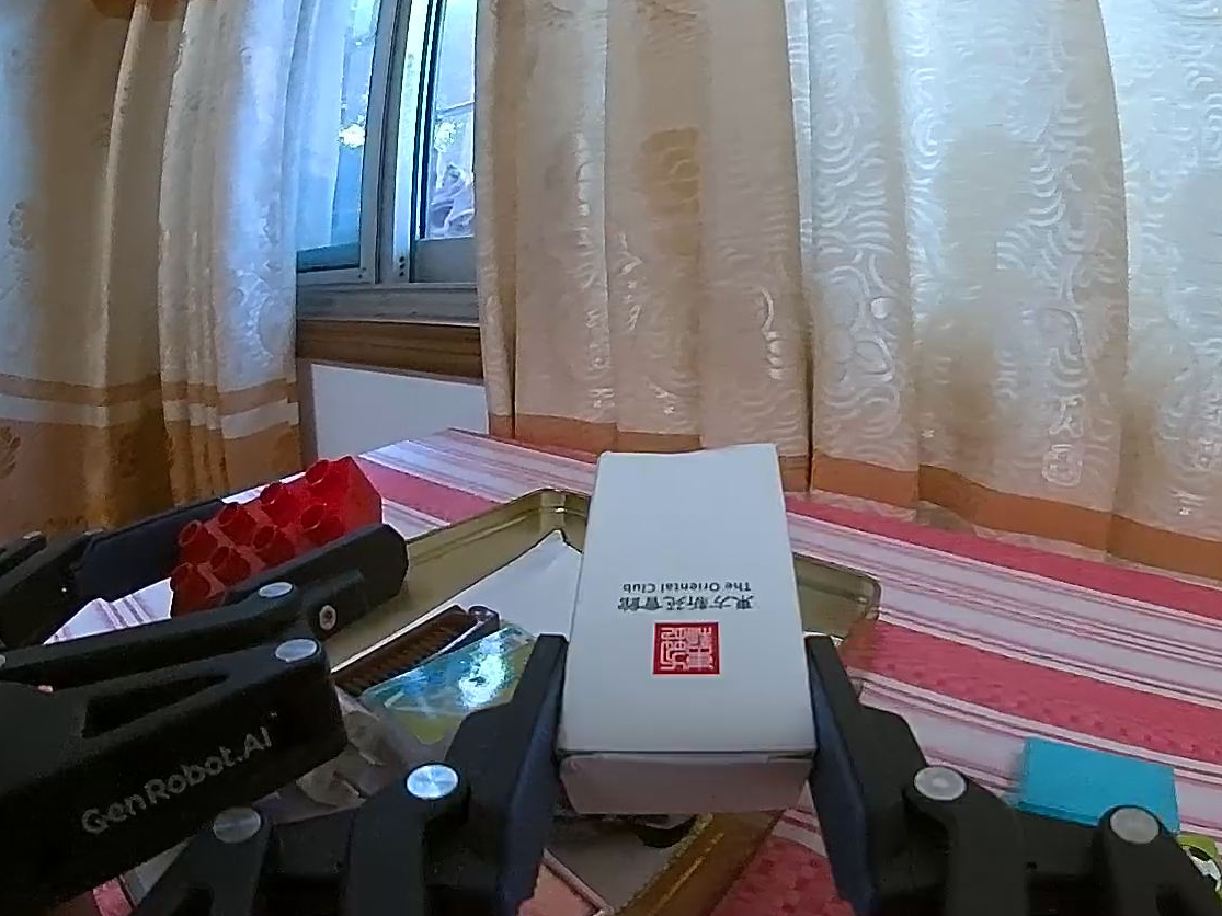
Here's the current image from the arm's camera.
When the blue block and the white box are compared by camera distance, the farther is the blue block.
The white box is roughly 4 centimeters across.
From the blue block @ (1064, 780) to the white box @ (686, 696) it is 17 centimeters.
